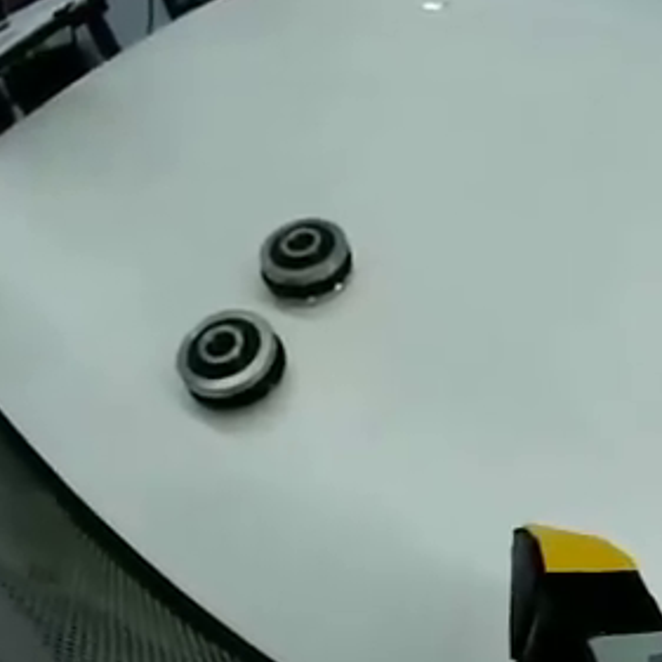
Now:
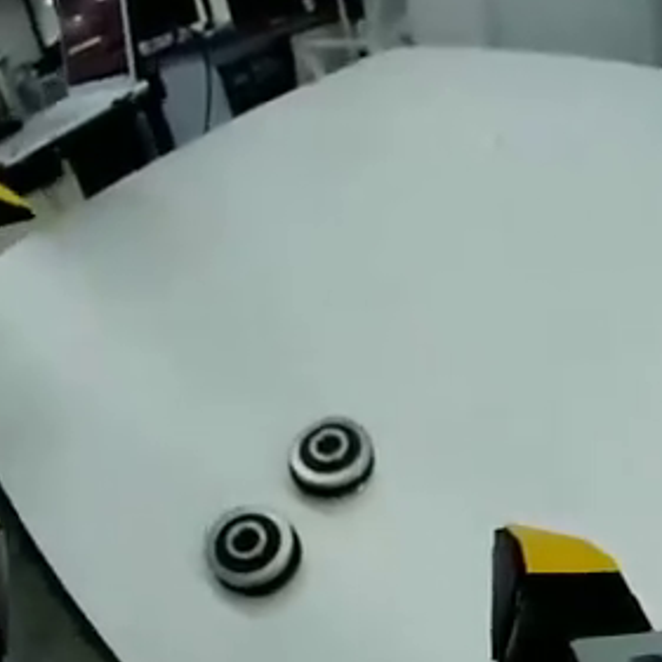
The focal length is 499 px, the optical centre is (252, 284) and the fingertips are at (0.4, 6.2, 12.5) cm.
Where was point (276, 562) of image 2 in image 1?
[256, 366]
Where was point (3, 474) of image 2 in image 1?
out of view
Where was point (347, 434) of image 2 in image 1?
[320, 232]
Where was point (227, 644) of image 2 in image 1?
[213, 480]
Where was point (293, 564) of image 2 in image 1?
[275, 367]
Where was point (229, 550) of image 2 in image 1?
[203, 356]
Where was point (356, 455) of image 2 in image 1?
[331, 251]
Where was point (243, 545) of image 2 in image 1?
[218, 349]
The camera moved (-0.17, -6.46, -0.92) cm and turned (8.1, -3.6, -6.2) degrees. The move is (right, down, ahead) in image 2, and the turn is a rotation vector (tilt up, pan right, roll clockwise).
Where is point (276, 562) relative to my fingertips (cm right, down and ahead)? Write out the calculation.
Same point in image 1: (256, 366)
Lens distortion: too large to triangulate
Estimated depth ≈ 19.6 cm
Right of the camera ≈ 1.1 cm
Down from the camera ≈ 12.3 cm
From the fingertips = (right, down, depth) − fingertips = (1.1, 12.3, 19.6) − (0.4, 6.2, 12.5) = (0.7, 6.1, 7.1) cm
Between the fingers? no
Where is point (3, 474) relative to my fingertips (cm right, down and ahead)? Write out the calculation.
Same point in image 1: out of view, so can't triangulate
Estimated depth ≈ 29.7 cm
Right of the camera ≈ -17.2 cm
Down from the camera ≈ 13.2 cm
From the fingertips = (right, down, depth) − fingertips = (-17.2, 13.2, 29.7) − (0.4, 6.2, 12.5) = (-17.6, 7.0, 17.2) cm
Between the fingers? no
